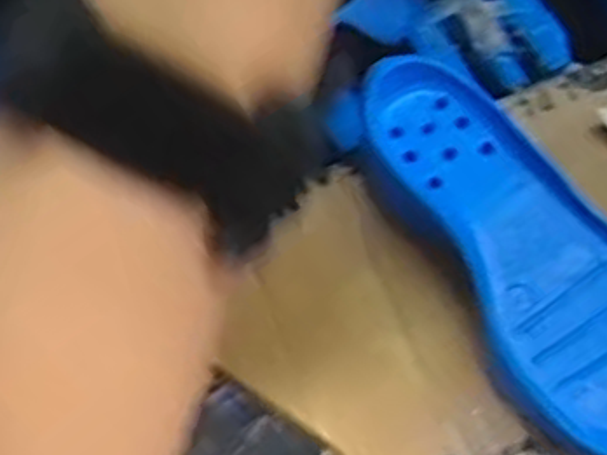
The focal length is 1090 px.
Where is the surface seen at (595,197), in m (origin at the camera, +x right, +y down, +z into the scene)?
(0.157, -0.016, 0.573)

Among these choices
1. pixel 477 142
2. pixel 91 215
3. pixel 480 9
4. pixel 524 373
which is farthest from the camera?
pixel 480 9

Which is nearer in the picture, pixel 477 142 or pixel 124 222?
pixel 124 222

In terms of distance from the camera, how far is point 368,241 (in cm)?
56.7

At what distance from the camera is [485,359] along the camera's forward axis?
0.53 metres

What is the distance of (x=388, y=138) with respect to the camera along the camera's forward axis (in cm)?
56.8

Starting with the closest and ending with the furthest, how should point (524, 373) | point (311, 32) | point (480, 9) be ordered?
point (311, 32), point (524, 373), point (480, 9)

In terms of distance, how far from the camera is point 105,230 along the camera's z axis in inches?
7.94

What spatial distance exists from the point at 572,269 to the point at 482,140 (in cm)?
8.3

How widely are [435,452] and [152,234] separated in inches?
13.52

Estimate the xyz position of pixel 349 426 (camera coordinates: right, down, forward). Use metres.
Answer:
(0.023, 0.095, 0.526)

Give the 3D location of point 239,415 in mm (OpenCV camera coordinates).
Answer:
(-29, 88, 520)

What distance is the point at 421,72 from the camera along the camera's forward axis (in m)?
0.57

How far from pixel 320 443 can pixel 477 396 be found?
7.9cm

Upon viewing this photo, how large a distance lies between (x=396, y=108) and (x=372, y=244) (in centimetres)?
7.3

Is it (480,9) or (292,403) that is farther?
(480,9)

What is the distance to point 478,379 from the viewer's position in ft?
1.74

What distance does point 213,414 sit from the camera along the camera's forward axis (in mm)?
521

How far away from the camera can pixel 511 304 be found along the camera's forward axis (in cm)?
52.6

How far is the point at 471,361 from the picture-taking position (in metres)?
0.53

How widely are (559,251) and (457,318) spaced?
0.06 m

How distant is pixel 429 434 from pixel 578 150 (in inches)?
6.89

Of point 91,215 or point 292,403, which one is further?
point 292,403
